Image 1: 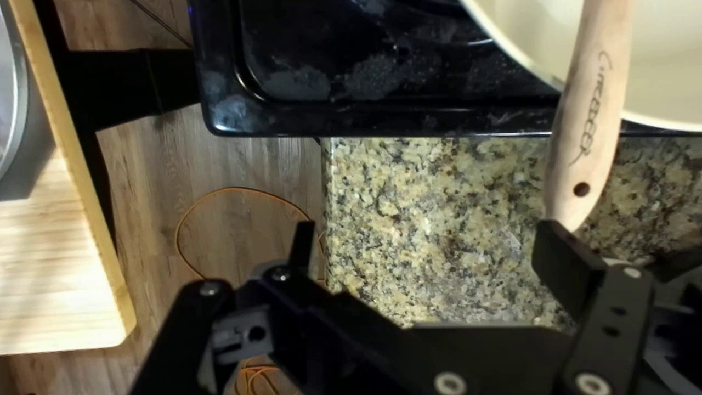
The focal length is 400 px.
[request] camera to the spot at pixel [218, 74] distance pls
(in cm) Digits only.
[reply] 23.0
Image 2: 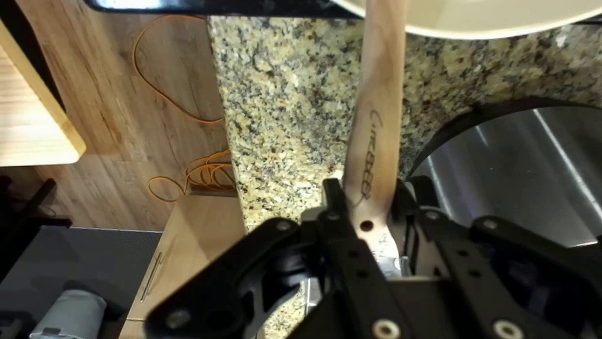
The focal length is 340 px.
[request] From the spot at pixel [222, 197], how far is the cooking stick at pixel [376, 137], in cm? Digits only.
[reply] 164.1
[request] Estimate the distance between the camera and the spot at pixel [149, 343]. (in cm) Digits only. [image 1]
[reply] 148.9
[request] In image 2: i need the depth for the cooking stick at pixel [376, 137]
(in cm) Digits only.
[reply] 14.6
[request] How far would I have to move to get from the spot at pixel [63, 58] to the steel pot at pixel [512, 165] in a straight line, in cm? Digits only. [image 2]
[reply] 157.4
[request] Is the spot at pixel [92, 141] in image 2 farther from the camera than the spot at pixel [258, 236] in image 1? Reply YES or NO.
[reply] YES
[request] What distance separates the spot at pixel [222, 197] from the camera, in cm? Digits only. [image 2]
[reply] 172.0
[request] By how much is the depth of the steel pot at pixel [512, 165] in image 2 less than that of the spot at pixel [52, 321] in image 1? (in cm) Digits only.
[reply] 5.5
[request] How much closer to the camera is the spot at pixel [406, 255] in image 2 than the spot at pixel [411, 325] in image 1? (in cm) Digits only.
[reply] 21.6
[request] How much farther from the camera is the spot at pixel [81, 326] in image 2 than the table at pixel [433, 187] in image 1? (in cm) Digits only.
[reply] 230.7
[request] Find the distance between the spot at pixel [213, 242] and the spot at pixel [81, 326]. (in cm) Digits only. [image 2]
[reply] 192.2
